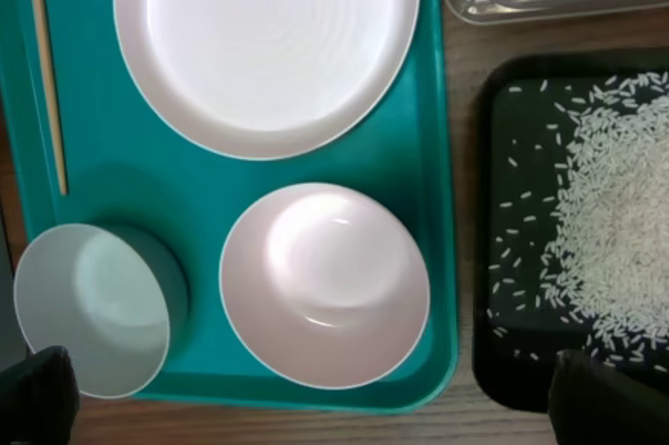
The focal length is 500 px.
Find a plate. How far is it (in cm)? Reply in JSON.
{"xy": [265, 5], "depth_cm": 30.0}
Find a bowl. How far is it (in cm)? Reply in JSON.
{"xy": [323, 272], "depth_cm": 30.9}
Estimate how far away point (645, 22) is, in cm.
25.4
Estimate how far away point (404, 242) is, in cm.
28.1
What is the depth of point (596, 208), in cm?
27.2
